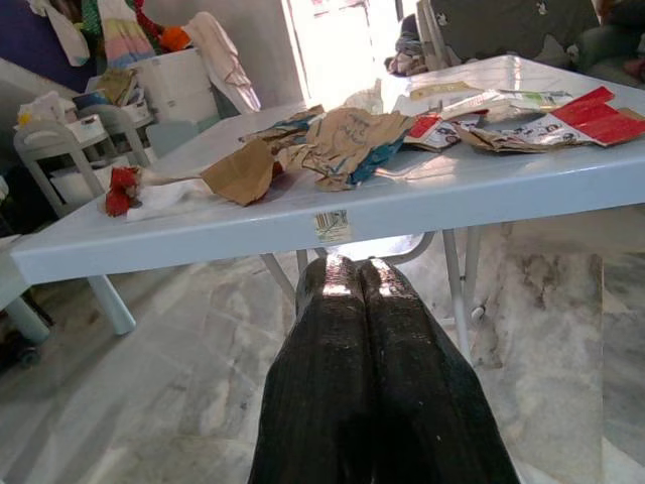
how far away is the point at <584, 162> from the camera in this shot
Reply in plain English.
The distance from the camera to the point at <584, 162> is 32.9 cm.
Checking: how far is the point at <597, 281> from my camera right now? Reply in plain English.
Seen from the camera, the point at <597, 281> lies at a depth of 122.0 cm.
What is the direct line distance between the point at <584, 162> and the point at <220, 180>? Reply in plain English.
Between the point at <584, 162> and the point at <220, 180>, the distance is 34.0 cm.
i need the depth for the point at <220, 180>
Reply in plain English.
The point at <220, 180> is at a depth of 43.7 cm.
In this picture, how far from the camera is the point at <181, 396>? Reply in plain English.
The z-distance from the camera to the point at <181, 396> is 118.1 cm.
Straight-line distance, the point at <366, 162> to the point at <597, 281>? Reply in plain English.
A straight line from the point at <366, 162> to the point at <597, 281> would be 116.3 cm long.
distance camera the point at <421, 350>
Reply in plain English.
Measured from the camera, the point at <421, 350> is 6.2 cm away.
